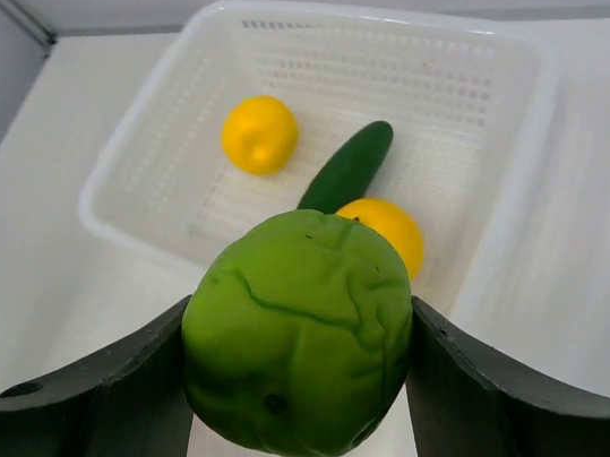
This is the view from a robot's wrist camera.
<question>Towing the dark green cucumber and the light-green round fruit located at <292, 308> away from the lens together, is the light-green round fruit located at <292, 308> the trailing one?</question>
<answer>Yes</answer>
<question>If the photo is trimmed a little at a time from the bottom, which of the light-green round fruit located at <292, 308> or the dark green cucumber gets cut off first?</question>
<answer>The light-green round fruit</answer>
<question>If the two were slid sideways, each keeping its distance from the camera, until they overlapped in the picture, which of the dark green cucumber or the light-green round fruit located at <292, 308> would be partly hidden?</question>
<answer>The dark green cucumber</answer>
